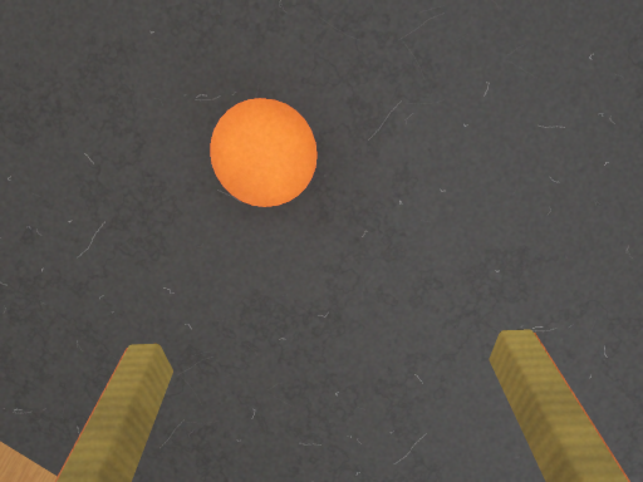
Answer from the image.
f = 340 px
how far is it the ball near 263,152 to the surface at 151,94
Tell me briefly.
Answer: 10.7 centimeters or so.
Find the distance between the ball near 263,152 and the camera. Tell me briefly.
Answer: Looks like 15.9 centimeters.
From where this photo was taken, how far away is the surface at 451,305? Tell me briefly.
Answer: Looks like 22.3 centimeters.
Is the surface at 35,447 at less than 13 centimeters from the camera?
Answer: no
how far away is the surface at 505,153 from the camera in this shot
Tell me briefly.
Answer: The surface at 505,153 sits about 20.8 centimeters away.
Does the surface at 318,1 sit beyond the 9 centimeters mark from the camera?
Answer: yes
